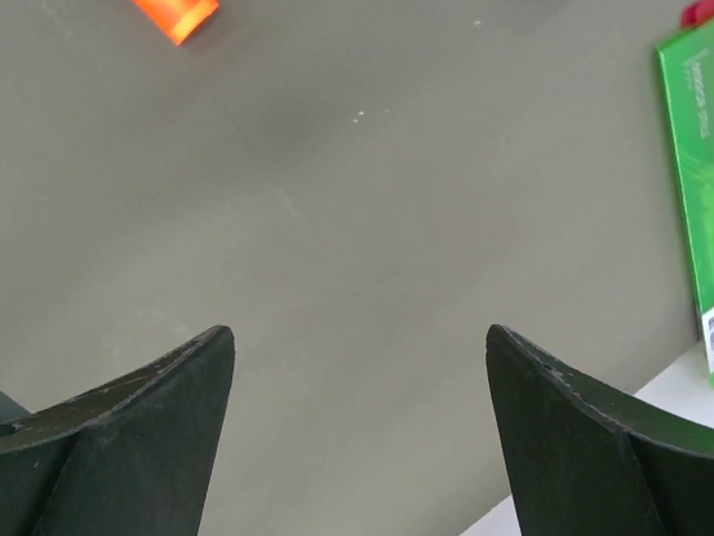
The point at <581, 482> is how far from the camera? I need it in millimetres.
84 millimetres

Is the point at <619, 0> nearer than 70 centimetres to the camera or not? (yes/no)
Yes

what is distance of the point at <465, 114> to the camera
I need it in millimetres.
297 millimetres

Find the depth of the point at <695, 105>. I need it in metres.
0.333 metres

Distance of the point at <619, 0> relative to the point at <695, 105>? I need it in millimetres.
92 millimetres

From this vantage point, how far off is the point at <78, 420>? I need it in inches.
3.2 inches

